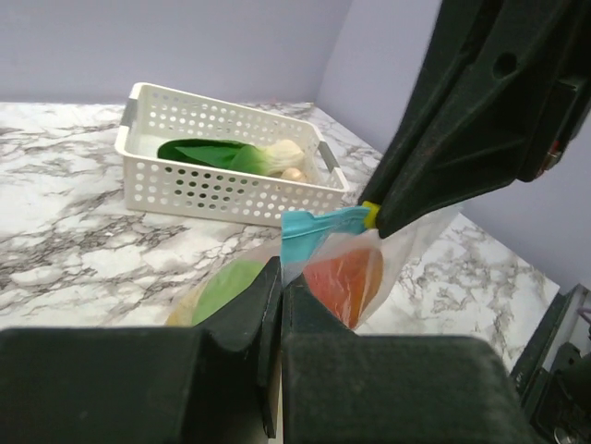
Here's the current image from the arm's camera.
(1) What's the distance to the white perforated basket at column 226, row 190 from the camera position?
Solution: about 45.1 centimeters
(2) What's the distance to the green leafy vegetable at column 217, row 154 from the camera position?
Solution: about 48.0 centimeters
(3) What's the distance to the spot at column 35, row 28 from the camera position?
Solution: about 50.3 centimeters
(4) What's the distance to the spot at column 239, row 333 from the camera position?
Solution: about 7.6 centimeters
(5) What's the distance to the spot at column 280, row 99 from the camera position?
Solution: about 91.2 centimeters
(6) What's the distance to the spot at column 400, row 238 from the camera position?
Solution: about 20.2 centimeters
